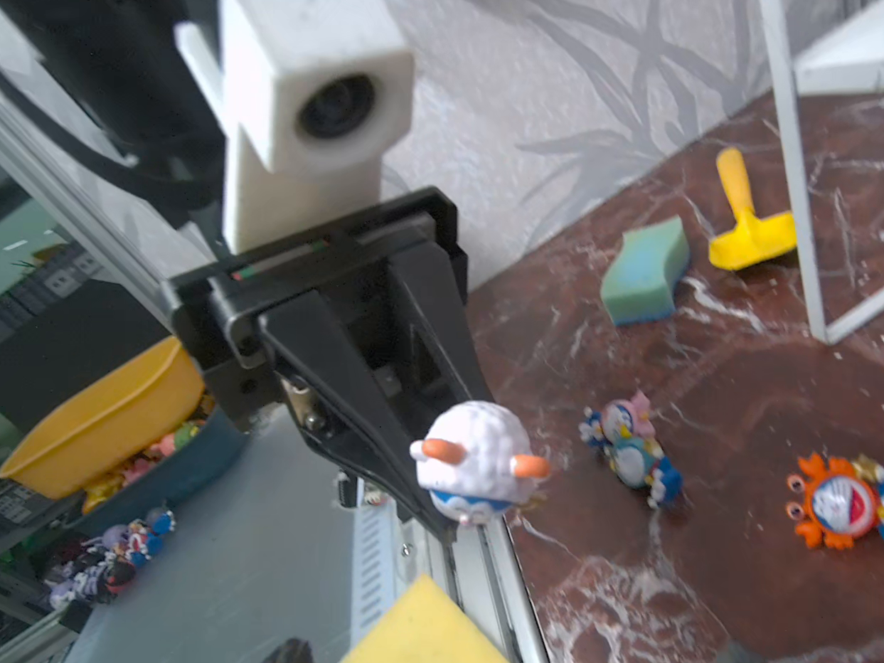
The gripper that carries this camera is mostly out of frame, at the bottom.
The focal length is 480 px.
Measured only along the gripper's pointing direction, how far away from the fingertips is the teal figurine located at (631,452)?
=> About 18.6 cm
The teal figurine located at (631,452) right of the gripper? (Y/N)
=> Y
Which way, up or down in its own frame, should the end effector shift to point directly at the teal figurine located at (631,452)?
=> Down
